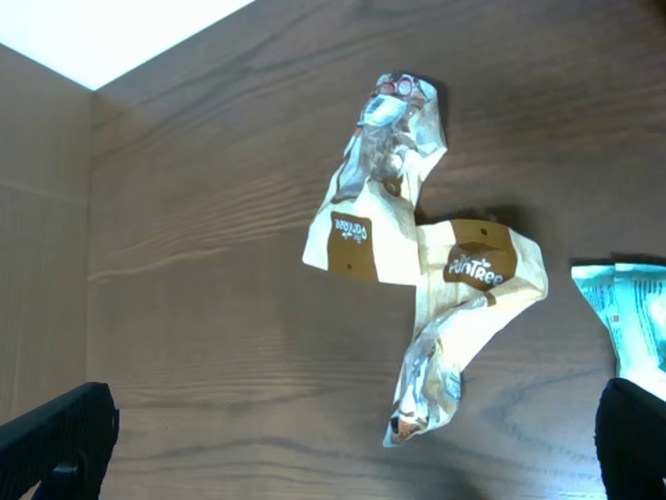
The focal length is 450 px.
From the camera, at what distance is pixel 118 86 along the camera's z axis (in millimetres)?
758

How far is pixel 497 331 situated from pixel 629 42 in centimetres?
28.2

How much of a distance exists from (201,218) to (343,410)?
31.7cm

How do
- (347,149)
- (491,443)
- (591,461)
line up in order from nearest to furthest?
(591,461) → (491,443) → (347,149)

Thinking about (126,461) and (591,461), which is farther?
(126,461)

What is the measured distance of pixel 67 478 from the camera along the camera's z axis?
0.275 ft

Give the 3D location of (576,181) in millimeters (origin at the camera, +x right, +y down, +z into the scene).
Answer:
(216, -61, 401)

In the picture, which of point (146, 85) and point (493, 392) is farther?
point (146, 85)

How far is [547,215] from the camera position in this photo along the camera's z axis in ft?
1.335

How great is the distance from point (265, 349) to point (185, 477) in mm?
198

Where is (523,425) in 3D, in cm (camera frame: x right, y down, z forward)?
(16.5, 15.2, 38.9)

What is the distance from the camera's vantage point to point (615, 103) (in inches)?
15.59

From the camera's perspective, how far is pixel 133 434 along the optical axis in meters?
0.609

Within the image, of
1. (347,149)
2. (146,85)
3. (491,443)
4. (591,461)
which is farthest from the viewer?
(146,85)

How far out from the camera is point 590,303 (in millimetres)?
362

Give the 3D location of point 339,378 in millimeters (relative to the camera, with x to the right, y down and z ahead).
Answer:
(6, 136, 478)

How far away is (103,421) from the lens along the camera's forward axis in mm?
92

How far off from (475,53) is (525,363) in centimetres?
31.0

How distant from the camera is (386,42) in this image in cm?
51.9

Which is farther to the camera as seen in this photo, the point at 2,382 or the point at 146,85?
the point at 146,85

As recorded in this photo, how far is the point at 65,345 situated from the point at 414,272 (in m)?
0.545

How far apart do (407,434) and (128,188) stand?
1.821ft

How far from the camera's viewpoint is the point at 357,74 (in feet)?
1.740
